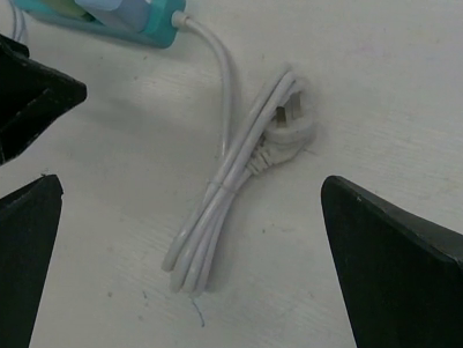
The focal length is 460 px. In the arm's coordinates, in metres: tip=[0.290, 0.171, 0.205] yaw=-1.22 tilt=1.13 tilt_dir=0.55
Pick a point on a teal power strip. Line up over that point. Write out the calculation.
Teal power strip: pixel (166, 0)
Where the gripper would land: (295, 210)
Error right in the picture ≈ -0.085 m
Error up in the picture ≈ 0.162 m
Picture right, in the arm's axes = (cos(yaw), sin(yaw)) = (cos(-1.22), sin(-1.22)) = (0.344, -0.939)
Picture up, in the arm's axes = (-sin(yaw), cos(yaw)) = (0.939, 0.344)
Move = error right × picture right + error up × picture up = -0.085 × (0.344, -0.939) + 0.162 × (0.939, 0.344) = (0.123, 0.136) m
New position = tip + move = (0.290, 0.171) + (0.123, 0.136) = (0.413, 0.307) m
Distance to move = √(0.123² + 0.136²) = 0.183 m
Lined up before moving (within 0.02 m)? 0.183 ≥ 0.02, so no
